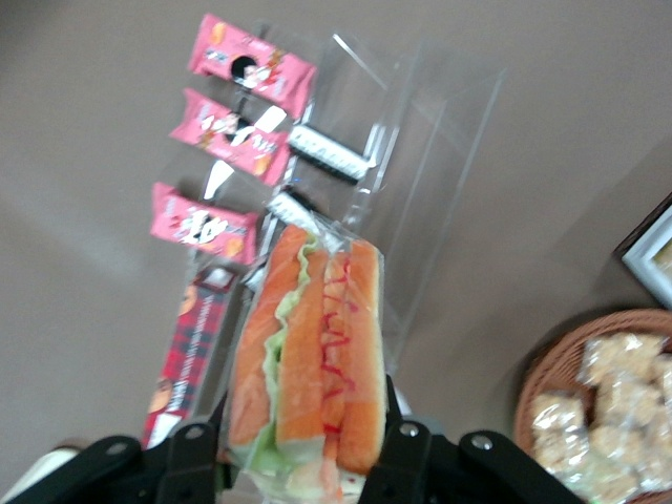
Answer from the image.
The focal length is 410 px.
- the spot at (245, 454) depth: 4.3 in
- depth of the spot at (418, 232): 20.4 in
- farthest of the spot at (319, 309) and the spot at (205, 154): the spot at (205, 154)
